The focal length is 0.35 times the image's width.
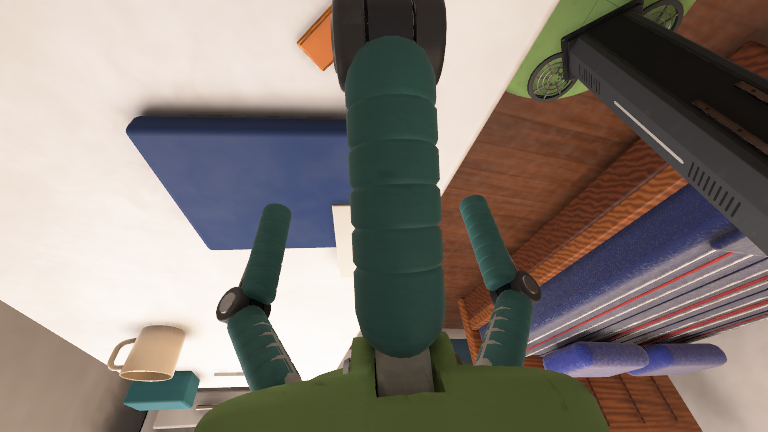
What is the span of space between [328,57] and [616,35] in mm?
748

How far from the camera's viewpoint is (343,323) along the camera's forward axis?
733 millimetres

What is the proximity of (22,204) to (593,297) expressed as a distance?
1.81 meters

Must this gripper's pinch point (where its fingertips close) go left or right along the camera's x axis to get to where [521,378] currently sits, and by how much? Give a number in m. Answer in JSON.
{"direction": "right", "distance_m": 0.023}

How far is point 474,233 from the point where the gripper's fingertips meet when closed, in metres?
0.06

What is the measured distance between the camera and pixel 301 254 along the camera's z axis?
48.1 centimetres

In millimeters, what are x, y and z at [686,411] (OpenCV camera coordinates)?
(2303, 1489, 2214)

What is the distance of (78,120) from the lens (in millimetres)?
278

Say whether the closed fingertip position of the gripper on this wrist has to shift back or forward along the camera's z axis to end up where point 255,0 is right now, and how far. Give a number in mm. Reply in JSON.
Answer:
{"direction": "forward", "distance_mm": 88}

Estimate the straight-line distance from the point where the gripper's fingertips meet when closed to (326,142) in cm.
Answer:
17.0

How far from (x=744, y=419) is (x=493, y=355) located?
12.777ft

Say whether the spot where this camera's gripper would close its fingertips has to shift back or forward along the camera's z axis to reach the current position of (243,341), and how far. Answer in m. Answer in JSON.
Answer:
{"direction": "back", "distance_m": 0.030}

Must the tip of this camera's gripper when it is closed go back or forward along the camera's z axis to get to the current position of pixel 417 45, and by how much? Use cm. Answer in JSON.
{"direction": "back", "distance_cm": 8.9}

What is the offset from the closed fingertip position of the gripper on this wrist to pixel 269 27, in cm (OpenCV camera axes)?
(-8.7, -12.5, 10.2)

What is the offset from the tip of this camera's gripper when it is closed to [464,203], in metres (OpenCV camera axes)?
(0.044, 0.018, 0.019)

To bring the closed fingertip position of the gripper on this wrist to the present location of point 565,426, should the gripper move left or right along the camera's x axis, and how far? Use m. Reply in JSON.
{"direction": "right", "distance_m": 0.028}

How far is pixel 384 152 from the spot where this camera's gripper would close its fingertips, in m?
0.09

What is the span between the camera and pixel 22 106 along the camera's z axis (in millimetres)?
264

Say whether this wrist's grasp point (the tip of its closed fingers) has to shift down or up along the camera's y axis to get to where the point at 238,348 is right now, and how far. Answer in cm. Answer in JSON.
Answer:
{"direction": "down", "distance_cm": 6.9}

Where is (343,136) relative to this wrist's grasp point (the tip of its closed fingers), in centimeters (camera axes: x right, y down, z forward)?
(-3.5, -5.3, 15.2)
